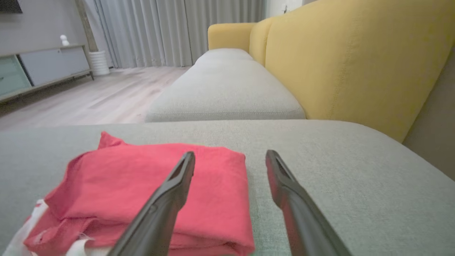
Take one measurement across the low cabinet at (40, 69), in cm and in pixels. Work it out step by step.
Real size ≈ 36.7 cm
Endpoints: (36, 50), (45, 86)
Apparent size = √((45 − 36)² + (86 − 50)²) = 37 px
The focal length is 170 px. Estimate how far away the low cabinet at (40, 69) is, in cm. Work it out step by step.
Distance = focal length × real size ÷ apparent size = 170 × 36.7 ÷ 37 = 168.6 cm
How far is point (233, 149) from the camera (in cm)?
28.6
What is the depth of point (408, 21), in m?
0.376
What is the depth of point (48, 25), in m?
2.104
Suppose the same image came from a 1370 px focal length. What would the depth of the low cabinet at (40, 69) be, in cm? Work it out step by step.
Distance = focal length × real size ÷ apparent size = 1370 × 36.7 ÷ 37 = 1358.9 cm
